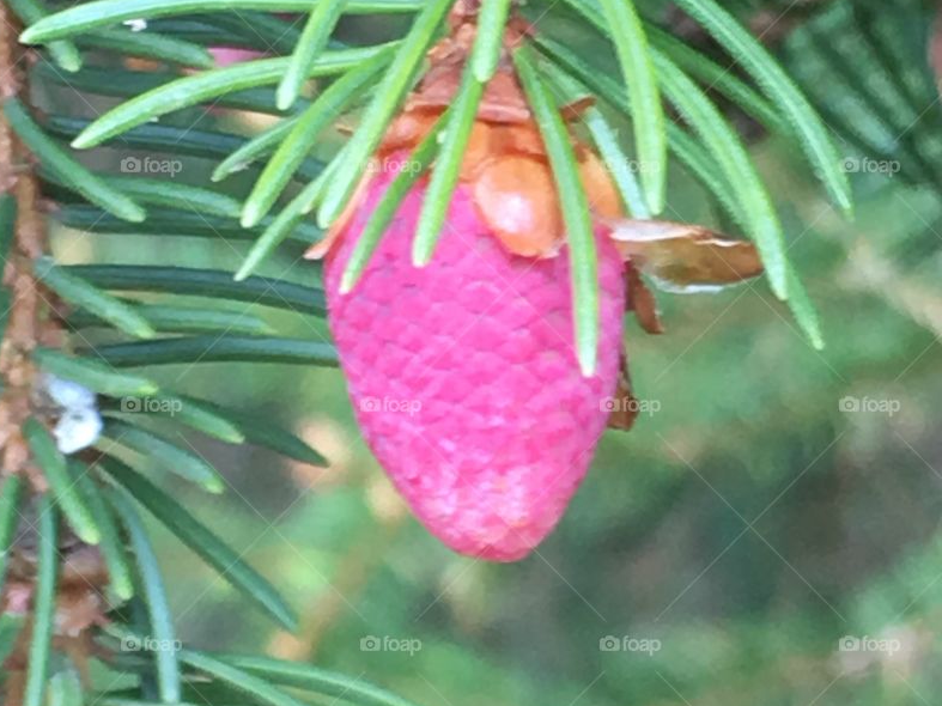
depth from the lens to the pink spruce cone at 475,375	11cm.
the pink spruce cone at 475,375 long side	2cm.
